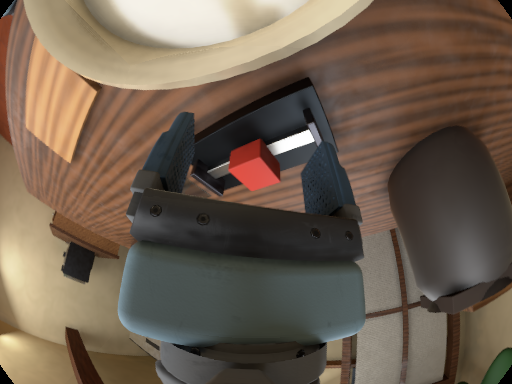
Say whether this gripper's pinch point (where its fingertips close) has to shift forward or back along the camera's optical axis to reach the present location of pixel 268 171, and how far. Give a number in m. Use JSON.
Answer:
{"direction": "forward", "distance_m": 0.103}

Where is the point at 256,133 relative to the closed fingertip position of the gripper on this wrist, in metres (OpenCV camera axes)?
(0.002, -0.045, 0.111)

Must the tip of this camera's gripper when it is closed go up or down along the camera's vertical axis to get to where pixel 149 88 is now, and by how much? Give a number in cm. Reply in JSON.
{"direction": "up", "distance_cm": 5.0}

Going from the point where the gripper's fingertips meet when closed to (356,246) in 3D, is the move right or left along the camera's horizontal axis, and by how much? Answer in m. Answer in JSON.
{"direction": "right", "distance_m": 0.045}

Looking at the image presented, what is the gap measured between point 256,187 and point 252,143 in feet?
0.206

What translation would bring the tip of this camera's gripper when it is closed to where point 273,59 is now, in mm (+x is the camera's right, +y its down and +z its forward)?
(13, -56, -25)

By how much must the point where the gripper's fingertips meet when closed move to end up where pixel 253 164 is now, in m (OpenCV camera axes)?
(-0.002, 0.000, 0.093)

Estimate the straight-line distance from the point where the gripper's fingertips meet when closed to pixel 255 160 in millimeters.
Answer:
87

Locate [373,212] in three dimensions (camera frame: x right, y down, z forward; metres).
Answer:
(0.353, 0.062, 0.481)

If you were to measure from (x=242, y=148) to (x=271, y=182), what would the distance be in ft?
0.195

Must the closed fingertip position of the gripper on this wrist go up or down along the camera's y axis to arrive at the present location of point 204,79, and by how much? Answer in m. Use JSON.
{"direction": "up", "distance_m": 0.048}

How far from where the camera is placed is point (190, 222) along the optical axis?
0.061 metres

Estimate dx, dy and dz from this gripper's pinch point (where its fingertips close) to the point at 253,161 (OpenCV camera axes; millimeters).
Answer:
(-2, -3, 89)

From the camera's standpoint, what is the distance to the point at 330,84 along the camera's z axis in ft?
0.639

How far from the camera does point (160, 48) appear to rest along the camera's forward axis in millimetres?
132

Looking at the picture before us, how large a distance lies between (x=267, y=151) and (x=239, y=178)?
0.051 m

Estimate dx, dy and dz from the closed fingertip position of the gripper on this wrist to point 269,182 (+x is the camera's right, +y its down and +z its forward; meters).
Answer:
(0.019, 0.020, 0.123)

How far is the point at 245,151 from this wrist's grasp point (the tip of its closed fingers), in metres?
0.106

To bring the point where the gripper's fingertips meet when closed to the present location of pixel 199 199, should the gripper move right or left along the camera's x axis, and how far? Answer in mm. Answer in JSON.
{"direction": "left", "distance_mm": 20}

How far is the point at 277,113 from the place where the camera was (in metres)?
0.210
